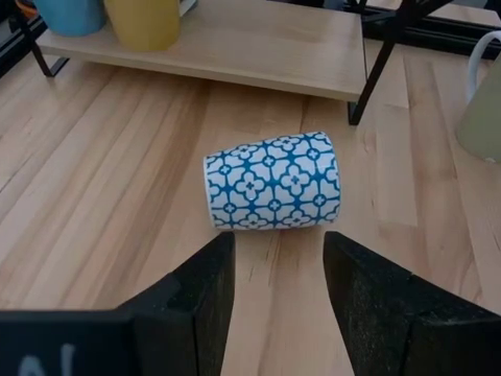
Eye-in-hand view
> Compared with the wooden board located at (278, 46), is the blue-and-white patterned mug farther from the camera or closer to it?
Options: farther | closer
closer
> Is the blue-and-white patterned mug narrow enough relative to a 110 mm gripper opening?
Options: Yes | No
Yes
